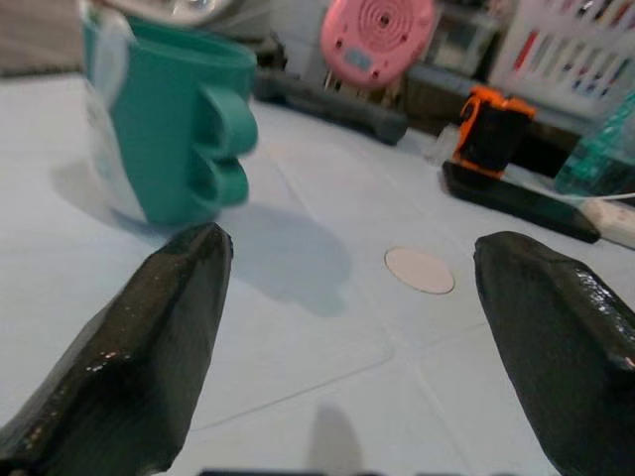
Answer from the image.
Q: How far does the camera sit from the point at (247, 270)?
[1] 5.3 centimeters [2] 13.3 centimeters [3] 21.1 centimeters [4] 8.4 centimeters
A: 3
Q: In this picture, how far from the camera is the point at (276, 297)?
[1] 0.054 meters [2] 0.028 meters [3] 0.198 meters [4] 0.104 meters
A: 3
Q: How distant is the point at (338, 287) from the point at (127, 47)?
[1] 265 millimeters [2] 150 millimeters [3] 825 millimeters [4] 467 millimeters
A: 2
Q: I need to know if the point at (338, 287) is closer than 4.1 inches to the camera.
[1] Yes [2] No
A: 2
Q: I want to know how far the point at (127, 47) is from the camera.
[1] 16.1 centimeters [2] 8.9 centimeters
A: 1
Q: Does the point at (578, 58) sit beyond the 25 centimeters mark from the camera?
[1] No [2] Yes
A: 2
